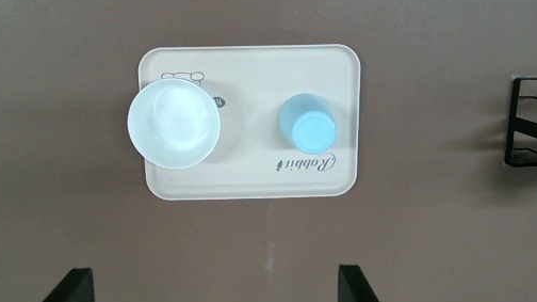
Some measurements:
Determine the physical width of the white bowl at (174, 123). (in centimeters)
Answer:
It's about 11.9 centimeters across.
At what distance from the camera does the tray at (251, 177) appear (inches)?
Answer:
It's about 23.9 inches away.
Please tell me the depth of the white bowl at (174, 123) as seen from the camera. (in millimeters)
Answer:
The white bowl at (174, 123) sits about 574 millimeters away.
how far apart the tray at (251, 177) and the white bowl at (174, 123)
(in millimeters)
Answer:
139 millimeters or so.
